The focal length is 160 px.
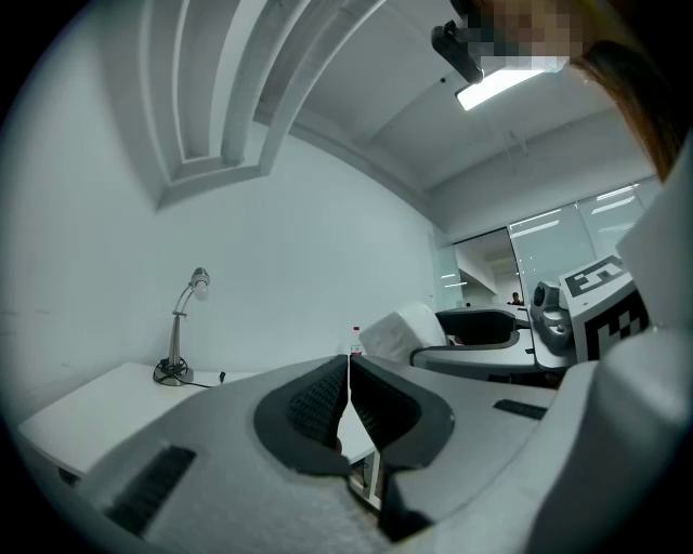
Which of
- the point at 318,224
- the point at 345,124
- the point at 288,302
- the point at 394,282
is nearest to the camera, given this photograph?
the point at 288,302

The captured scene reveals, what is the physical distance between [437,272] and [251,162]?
2194 mm

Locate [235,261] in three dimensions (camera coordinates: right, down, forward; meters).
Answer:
(-0.549, -0.070, 0.702)

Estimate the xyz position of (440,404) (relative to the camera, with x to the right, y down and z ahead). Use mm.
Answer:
(34, 48, 47)

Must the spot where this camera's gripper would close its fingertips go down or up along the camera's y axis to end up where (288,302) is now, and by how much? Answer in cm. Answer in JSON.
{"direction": "down", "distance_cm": 8.7}

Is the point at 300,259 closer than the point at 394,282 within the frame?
Yes

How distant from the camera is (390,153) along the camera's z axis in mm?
2178

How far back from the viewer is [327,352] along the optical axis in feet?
2.90

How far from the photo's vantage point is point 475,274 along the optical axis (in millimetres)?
3859

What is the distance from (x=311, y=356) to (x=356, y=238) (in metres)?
0.86

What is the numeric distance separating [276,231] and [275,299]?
379 millimetres

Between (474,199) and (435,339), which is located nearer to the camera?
(435,339)

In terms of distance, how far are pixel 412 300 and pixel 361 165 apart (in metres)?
1.65

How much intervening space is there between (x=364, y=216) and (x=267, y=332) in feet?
3.61

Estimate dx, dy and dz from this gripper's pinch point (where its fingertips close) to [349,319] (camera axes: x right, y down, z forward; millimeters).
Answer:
(-3, 228, 910)

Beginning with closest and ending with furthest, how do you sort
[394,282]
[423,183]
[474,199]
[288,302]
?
[288,302] < [394,282] < [474,199] < [423,183]

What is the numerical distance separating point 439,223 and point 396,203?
1.44 m

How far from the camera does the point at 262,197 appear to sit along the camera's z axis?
0.84 meters

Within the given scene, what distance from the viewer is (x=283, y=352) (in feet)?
2.44

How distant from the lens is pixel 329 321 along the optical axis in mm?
935

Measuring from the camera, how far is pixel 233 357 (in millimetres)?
605

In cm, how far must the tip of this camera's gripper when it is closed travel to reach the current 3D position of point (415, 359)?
4.6

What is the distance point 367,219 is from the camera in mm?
1333

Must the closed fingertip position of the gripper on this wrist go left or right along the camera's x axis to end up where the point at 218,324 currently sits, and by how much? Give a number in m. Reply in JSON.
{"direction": "left", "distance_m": 0.590}

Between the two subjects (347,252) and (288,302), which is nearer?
(288,302)

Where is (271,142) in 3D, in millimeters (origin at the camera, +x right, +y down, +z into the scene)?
(-408, -708, 675)

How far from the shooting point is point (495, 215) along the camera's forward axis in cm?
200.5
